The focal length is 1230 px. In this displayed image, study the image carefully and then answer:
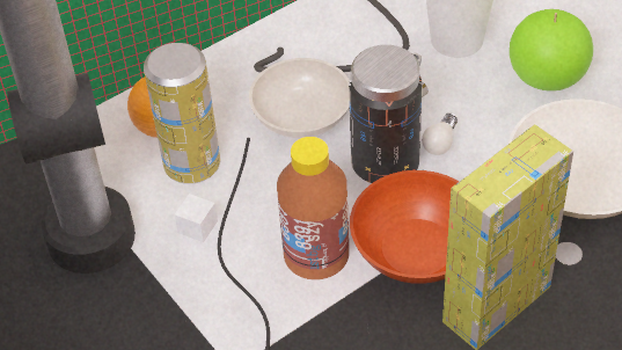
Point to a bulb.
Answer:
(440, 136)

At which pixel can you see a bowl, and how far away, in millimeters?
(601, 155), 1121 millimeters

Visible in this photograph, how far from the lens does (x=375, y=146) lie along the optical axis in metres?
1.069

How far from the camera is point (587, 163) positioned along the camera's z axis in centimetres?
111.6

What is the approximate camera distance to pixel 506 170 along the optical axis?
89.3 centimetres

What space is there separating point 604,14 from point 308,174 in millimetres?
446

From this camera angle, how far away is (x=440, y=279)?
1.013m

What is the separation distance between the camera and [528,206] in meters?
0.904

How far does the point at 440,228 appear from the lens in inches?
42.31

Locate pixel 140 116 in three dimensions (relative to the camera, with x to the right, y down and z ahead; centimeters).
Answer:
(-15.6, -5.4, 113.0)

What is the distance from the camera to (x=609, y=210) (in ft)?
3.514

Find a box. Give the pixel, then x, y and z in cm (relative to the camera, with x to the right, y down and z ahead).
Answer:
(504,234), at (14.2, 4.4, 90.2)

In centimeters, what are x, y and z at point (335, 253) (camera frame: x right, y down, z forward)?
(2.0, 6.5, 103.1)

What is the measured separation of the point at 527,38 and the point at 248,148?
0.280 m

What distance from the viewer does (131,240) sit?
107.3cm
